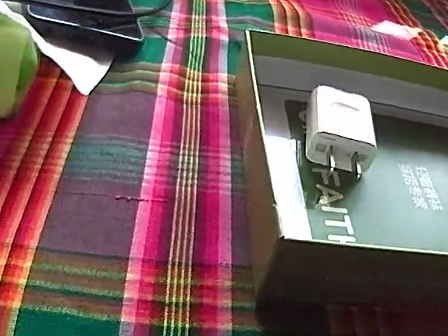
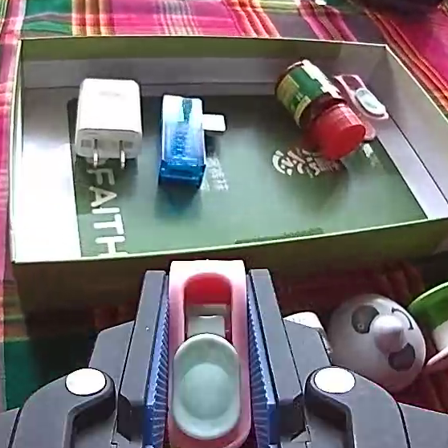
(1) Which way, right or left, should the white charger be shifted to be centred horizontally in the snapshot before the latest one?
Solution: left
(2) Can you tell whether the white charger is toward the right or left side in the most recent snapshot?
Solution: left
